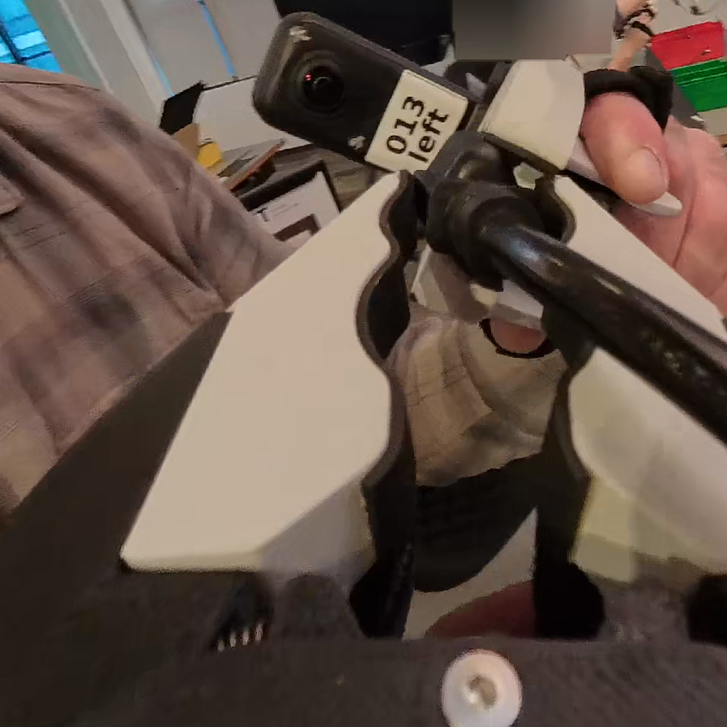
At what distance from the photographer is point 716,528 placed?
65 mm

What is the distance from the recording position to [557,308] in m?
0.09

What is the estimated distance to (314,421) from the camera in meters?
0.08

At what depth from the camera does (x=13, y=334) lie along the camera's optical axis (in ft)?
1.04

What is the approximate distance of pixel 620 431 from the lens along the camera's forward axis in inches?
2.94

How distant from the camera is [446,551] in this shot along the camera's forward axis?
1.551 feet

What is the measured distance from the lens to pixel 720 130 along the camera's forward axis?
1.69 meters

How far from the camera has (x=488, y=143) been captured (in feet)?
0.43

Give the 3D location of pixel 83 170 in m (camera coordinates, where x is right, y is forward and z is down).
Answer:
(-0.142, 0.362, -0.106)

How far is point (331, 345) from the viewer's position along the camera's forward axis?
0.297 ft
